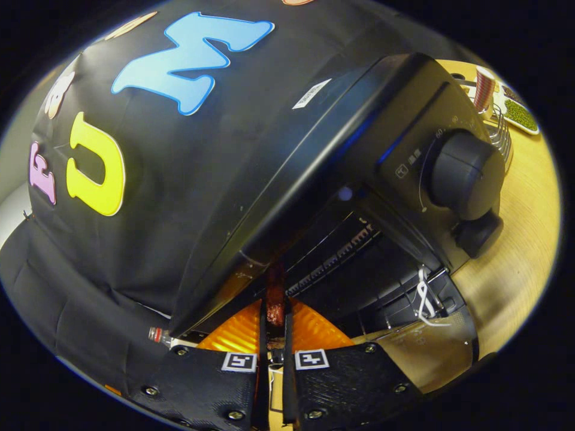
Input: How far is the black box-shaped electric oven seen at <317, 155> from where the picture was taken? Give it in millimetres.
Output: about 56 mm
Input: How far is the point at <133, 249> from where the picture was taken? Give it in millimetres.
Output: about 446 mm
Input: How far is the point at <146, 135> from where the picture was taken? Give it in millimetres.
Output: about 322 mm
